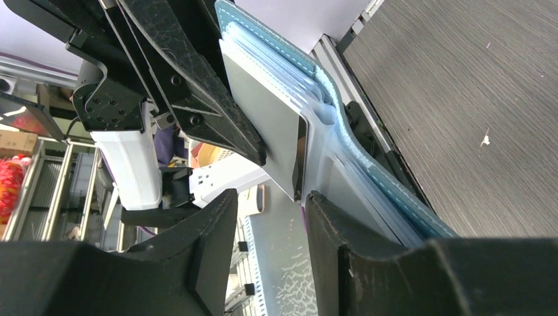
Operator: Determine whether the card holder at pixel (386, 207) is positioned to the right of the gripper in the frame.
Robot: Yes
